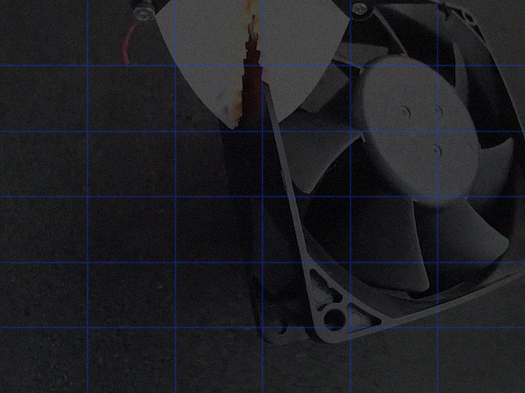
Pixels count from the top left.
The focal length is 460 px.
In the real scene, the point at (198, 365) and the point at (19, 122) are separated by 11.4 centimeters, point to point.
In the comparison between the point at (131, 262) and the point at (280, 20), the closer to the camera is the point at (280, 20).
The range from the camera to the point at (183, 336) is 14.2 centimeters.
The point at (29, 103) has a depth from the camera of 15.8 centimeters.
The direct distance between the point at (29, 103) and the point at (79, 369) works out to 10.4 centimeters.
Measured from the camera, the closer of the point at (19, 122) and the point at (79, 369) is the point at (79, 369).
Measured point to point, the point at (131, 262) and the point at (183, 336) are 3.1 centimeters apart.
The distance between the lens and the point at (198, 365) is 13.9 centimeters.
